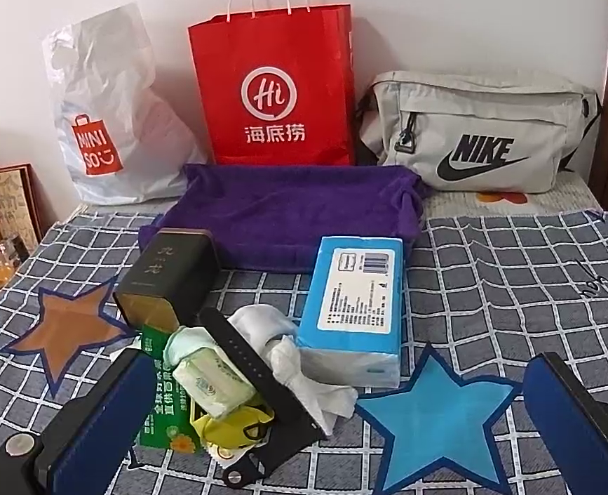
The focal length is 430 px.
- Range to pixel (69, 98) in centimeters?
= 56.7
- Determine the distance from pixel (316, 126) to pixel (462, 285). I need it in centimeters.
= 32.4
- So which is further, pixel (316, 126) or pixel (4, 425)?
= pixel (316, 126)
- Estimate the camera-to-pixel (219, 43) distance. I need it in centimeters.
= 58.0
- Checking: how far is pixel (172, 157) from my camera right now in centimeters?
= 66.5
